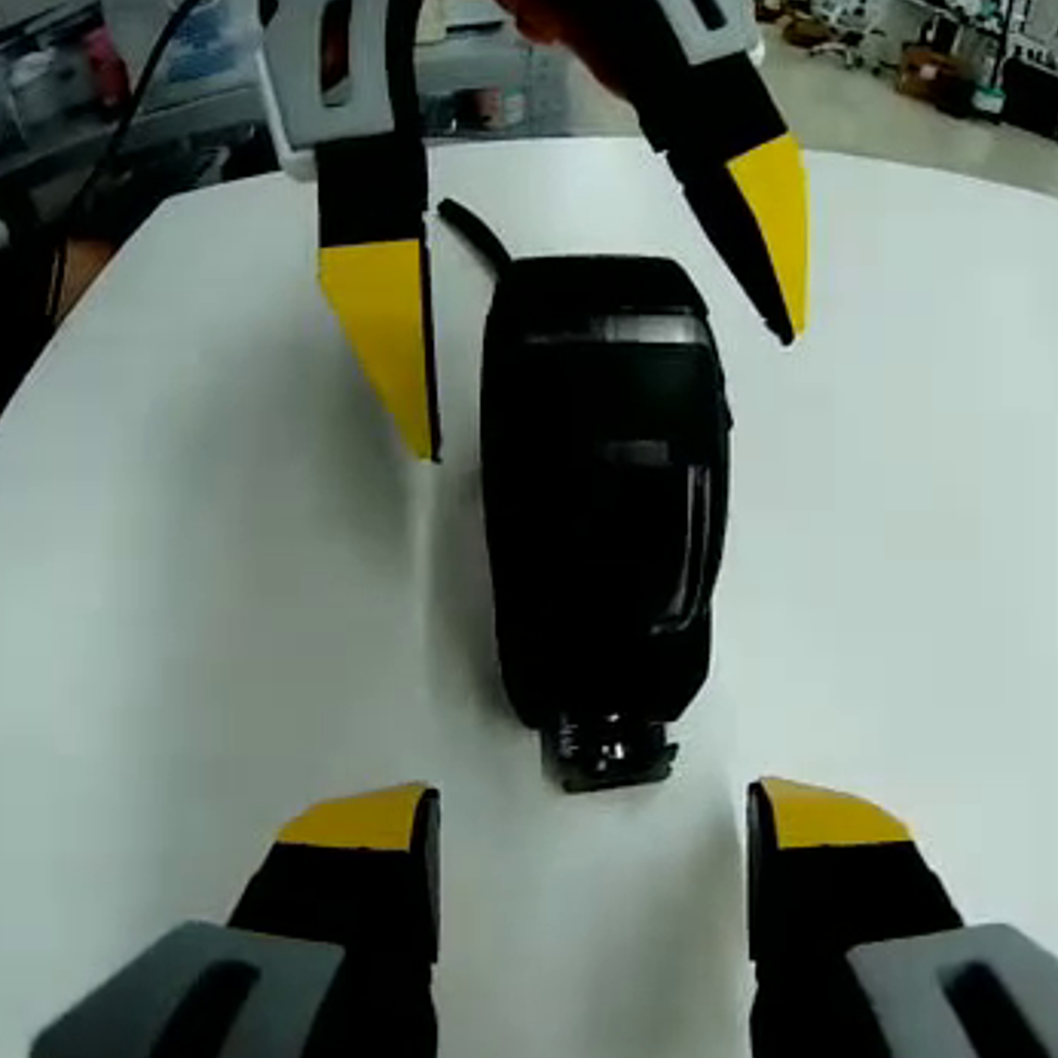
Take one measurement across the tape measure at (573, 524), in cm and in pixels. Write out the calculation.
True size ≈ 4.5 cm
Opposite edges: (487, 524), (726, 524)
Size in the image = 726 − 487 = 239 px
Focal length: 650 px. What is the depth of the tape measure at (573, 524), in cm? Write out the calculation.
Depth = focal length × true size ÷ size in the image = 650 × 4.5 ÷ 239 = 12.2 cm
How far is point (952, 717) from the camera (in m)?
0.150
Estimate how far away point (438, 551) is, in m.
0.179
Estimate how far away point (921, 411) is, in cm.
22.9
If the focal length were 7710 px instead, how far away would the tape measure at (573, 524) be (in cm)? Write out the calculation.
Depth = focal length × true size ÷ size in the image = 7710 × 4.5 ÷ 239 = 145.2 cm
